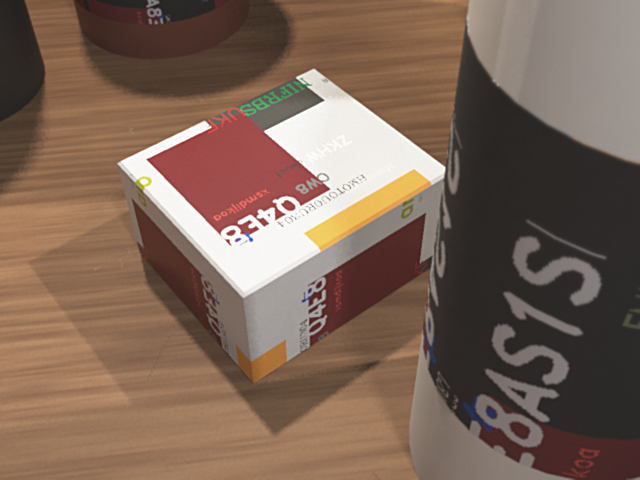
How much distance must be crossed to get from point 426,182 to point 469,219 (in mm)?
82

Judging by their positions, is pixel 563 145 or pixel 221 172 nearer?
pixel 563 145

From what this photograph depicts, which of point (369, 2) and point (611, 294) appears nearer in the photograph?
point (611, 294)

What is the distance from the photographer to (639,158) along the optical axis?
3.81 inches

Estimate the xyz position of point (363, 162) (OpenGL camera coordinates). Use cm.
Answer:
(1.1, 2.0, -21.4)

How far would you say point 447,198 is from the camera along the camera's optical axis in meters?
0.14

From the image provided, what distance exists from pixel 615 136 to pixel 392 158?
0.12 meters

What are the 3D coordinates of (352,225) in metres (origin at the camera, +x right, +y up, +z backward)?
(0.008, 0.003, -0.199)

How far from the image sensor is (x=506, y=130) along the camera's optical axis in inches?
4.30

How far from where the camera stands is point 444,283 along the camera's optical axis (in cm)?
14.5

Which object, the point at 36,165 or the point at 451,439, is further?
the point at 36,165

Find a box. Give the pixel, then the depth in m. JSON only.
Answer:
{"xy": [284, 217], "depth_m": 0.201}

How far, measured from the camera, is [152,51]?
305 millimetres

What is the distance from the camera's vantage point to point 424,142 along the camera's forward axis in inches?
10.81

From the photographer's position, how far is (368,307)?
227 mm

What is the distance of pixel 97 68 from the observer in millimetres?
304

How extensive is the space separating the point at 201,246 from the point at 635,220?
0.373 feet

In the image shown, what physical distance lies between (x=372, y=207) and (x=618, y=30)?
0.12 metres
